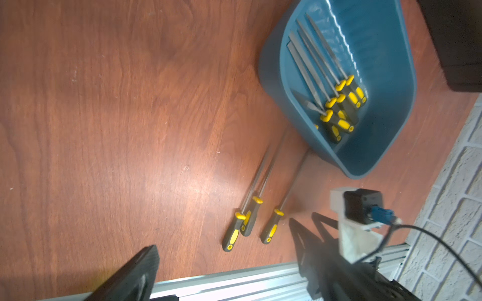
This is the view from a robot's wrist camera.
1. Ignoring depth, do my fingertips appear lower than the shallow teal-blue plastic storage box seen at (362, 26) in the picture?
Yes.
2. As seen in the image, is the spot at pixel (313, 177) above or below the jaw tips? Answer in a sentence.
In the image, the spot at pixel (313, 177) is above the jaw tips.
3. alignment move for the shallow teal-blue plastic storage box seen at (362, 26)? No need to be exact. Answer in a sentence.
Go 17cm to the right and 13cm up.
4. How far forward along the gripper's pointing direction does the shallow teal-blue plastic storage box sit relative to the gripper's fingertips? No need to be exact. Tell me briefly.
22cm or so.
